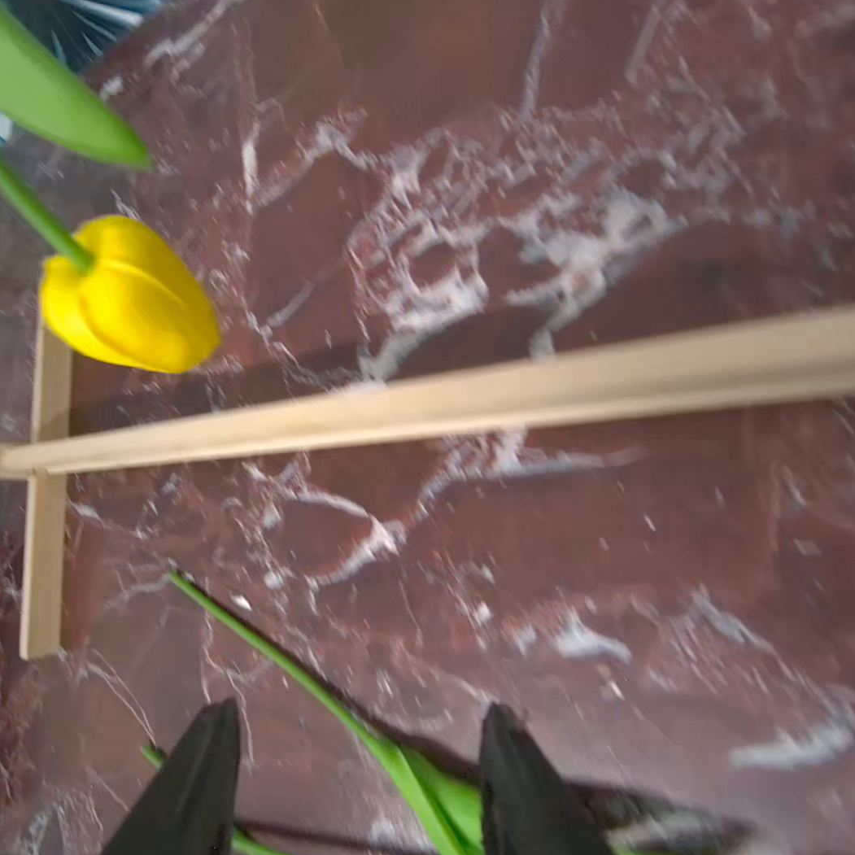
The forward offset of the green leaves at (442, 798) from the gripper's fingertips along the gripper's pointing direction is 2.7 in.
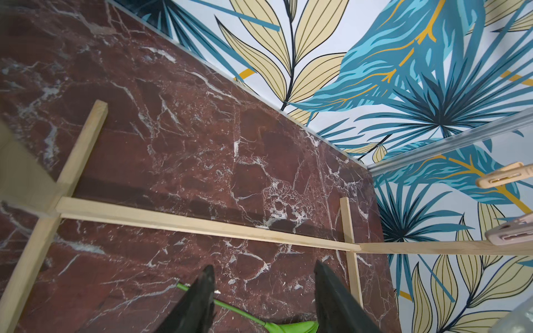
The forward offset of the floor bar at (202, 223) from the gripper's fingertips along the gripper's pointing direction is 5.5 in.
